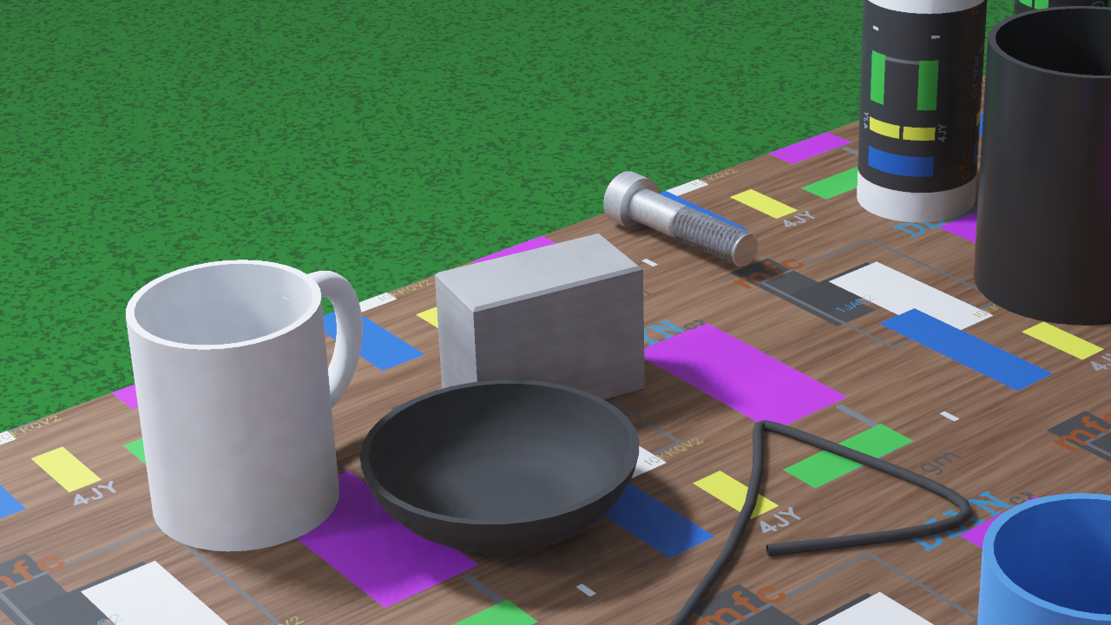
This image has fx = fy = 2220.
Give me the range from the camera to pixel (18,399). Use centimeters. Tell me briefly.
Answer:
The camera's distance to pixel (18,399) comes out to 220.1 cm.
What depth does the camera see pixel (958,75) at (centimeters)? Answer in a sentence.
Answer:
Seen from the camera, pixel (958,75) lies at a depth of 99.0 cm.
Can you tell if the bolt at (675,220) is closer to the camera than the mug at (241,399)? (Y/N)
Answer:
N.
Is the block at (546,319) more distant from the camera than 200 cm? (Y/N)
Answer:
N.
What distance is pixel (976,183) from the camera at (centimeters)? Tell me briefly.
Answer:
Pixel (976,183) sits 105.6 cm from the camera.
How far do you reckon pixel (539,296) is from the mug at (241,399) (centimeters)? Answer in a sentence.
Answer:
The actual distance between pixel (539,296) and the mug at (241,399) is close to 13.4 cm.
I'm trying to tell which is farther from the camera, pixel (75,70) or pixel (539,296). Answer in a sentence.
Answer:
Measured from the camera, the farther of pixel (75,70) and pixel (539,296) is pixel (75,70).
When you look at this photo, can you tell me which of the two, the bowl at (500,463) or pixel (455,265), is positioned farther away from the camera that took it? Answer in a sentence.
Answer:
Comparing the bowl at (500,463) with pixel (455,265), the object at greater depth is pixel (455,265).
